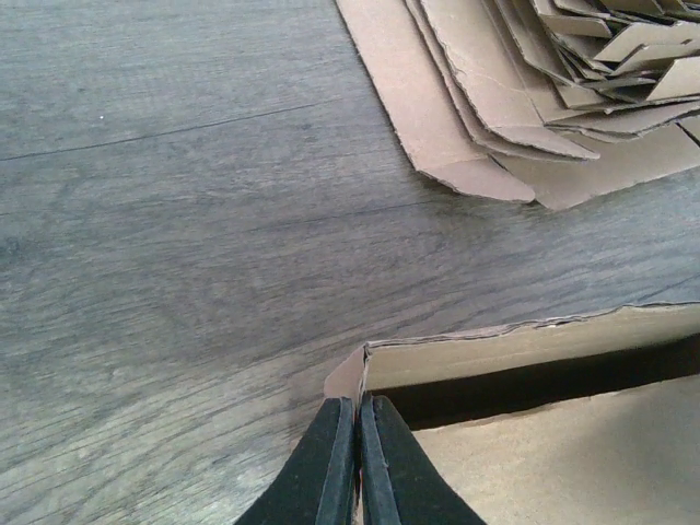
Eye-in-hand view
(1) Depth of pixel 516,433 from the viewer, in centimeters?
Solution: 13.4 cm
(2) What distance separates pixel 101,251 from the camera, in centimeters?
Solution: 21.1 cm
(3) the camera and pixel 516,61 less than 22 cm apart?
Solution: No
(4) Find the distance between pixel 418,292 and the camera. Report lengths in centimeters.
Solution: 24.5 cm
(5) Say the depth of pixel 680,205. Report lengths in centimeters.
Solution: 31.9 cm
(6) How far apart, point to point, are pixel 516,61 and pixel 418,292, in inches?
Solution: 7.7 in
